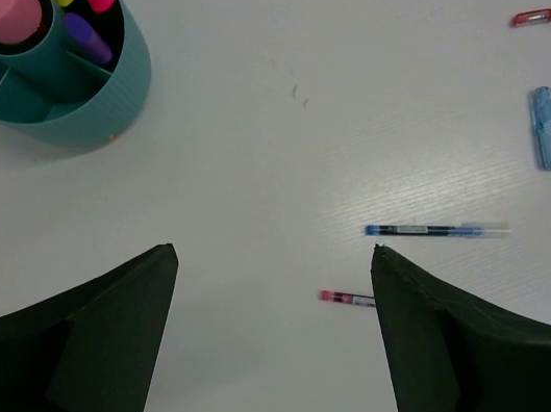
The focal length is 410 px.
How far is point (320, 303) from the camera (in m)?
0.391
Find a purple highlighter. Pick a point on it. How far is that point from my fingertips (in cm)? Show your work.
Where the fingertips would meet: at (269, 254), depth ≈ 14.9 cm
Purple highlighter: at (98, 51), depth ≈ 30.4 cm
Ahead = object depth − fingertip depth = 30.4 − 14.9 = 15.5 cm
Right of the fingertips ≈ -13.6 cm
Down from the fingertips ≈ -13.2 cm
Straight-line distance = √(ahead² + right² + down²) = √(15.5² + (-13.6)² + (-13.2)²) = 24.5 cm
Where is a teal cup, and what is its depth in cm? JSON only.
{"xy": [45, 93], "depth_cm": 35.3}
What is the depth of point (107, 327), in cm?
9.6
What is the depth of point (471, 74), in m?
0.420
